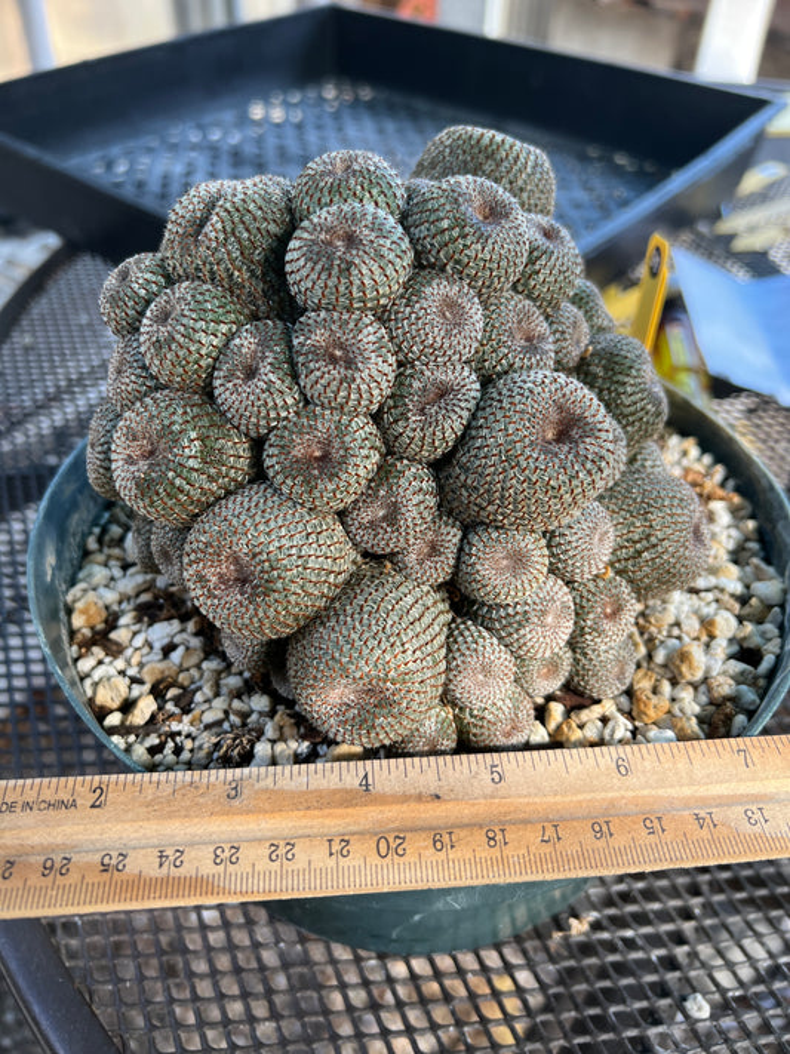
Could you estimate how far the green plastic pot at 402,906 is from the camera?
[1] 10.7 cm [2] 16.2 cm [3] 24.6 cm
[3]
Could you estimate how far the clustered cactus at 395,442 is from the camera?
[1] 24.3 cm [2] 34.6 cm
[1]
Measure the width of the clustered cactus at 395,442 from the image.
[1] 60.9 cm [2] 13.5 cm [3] 28.6 cm
[2]
